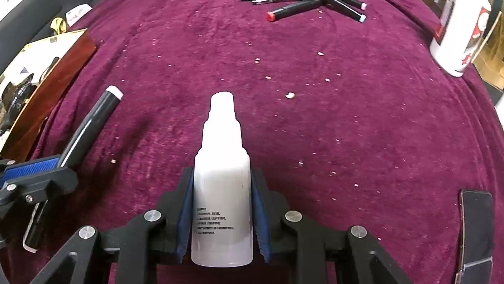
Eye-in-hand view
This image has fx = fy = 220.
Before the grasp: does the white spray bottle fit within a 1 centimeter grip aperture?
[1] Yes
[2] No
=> [2]
